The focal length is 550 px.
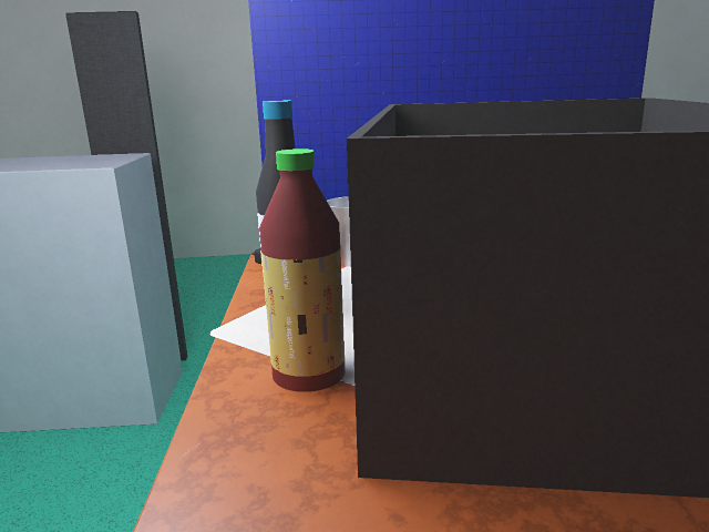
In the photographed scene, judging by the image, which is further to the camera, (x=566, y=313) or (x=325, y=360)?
(x=325, y=360)

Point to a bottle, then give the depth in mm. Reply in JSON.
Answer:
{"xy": [302, 279], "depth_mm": 431}

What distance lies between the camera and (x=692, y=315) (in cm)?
29.9

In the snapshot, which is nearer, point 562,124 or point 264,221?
point 264,221

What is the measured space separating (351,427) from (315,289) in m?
0.110

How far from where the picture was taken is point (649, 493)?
339mm

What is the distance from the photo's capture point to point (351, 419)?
42.4cm

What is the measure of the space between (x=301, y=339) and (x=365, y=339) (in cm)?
13.0

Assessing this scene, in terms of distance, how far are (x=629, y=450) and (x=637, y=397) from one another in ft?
0.122

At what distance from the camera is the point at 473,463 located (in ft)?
1.139

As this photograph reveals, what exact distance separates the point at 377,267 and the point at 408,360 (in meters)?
0.062

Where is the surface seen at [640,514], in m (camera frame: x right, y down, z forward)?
(0.170, 0.148, 0.325)

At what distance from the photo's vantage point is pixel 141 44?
2.022 meters

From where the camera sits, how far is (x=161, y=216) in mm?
2224

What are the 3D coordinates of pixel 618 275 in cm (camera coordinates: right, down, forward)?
(14.4, 0.5, 29.7)

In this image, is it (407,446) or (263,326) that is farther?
(263,326)

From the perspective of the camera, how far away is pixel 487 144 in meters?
0.283

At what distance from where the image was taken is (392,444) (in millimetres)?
350
